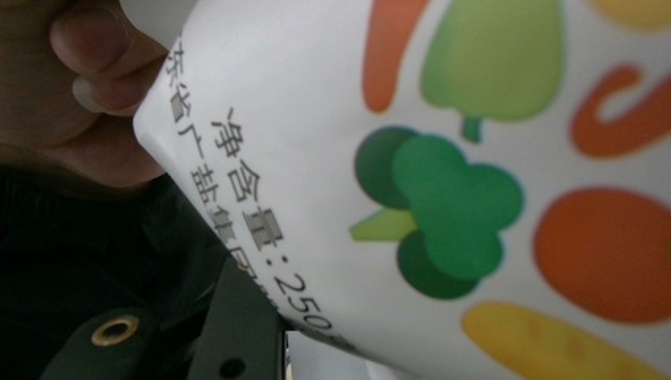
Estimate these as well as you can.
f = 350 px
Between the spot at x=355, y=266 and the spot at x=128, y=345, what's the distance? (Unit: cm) Approximately 5.1 cm
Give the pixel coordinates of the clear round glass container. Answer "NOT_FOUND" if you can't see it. NOT_FOUND
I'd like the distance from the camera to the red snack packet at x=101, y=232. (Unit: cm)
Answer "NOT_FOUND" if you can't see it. NOT_FOUND
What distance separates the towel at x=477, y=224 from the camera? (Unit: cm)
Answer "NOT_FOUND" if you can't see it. NOT_FOUND
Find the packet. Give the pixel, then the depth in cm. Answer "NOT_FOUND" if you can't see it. x=443, y=181, 5.0 cm
